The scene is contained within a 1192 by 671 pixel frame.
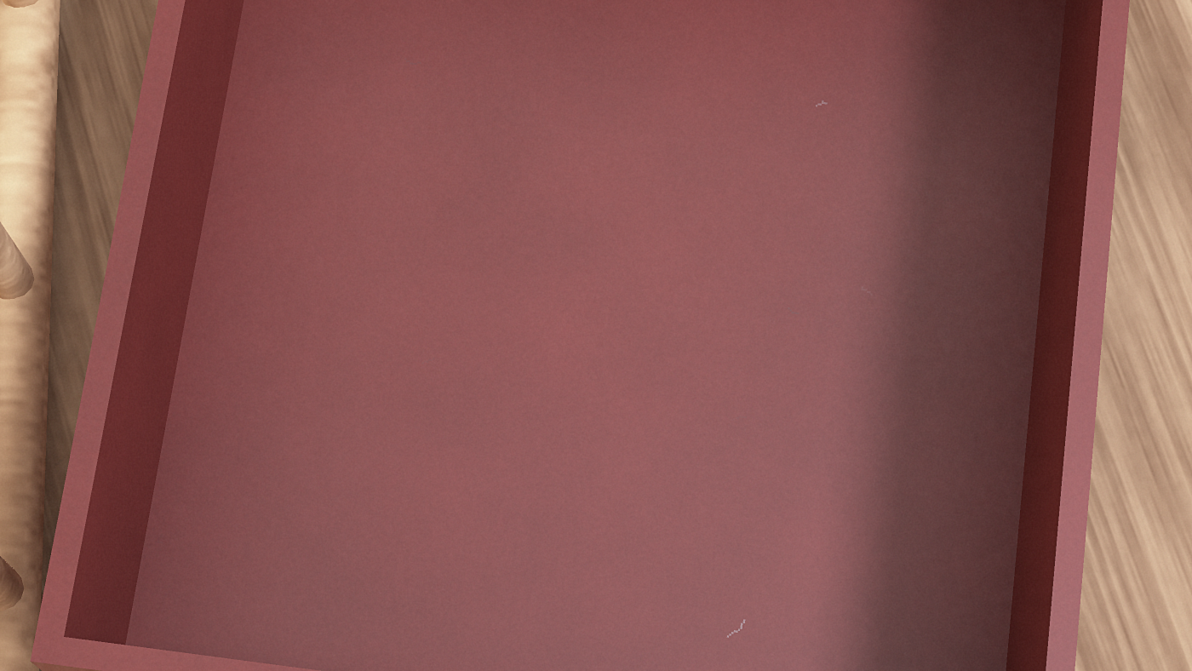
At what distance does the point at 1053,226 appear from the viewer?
0.43 metres

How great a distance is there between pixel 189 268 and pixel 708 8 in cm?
9.7

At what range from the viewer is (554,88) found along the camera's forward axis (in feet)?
1.46

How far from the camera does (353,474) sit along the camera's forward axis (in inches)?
16.80

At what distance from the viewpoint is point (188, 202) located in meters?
0.42

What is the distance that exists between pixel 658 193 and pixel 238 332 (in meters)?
0.07

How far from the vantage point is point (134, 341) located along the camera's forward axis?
0.40 m

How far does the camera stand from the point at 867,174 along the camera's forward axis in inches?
17.36

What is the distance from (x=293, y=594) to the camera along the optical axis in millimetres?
421

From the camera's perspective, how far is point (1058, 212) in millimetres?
423

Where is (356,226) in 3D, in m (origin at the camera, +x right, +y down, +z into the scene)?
(-0.039, -0.018, 0.439)

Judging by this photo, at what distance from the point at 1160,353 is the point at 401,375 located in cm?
12.3

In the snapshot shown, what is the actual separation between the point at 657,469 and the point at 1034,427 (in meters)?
0.06

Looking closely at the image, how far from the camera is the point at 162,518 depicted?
0.42 m

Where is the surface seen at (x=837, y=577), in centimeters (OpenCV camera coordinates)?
(3.8, 3.8, 42.2)

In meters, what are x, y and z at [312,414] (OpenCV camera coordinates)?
(-0.046, 0.013, 0.430)

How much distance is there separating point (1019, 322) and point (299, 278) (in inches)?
4.62

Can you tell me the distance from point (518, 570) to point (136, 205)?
0.08 m
